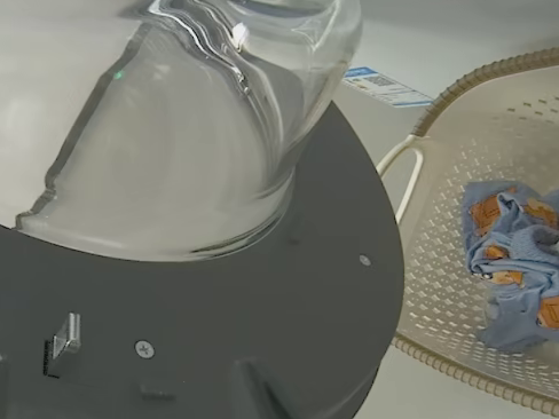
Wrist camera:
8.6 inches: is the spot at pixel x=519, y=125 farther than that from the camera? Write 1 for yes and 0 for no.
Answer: 1
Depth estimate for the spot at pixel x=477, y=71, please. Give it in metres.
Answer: 0.494 metres.
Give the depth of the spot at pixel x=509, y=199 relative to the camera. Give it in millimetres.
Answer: Estimated at 470 millimetres.
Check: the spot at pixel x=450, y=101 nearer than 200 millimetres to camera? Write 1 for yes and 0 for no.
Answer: 0
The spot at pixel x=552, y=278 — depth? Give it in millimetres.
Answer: Looks like 423 millimetres.
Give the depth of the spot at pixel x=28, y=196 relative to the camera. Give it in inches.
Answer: Maybe 7.3 inches.
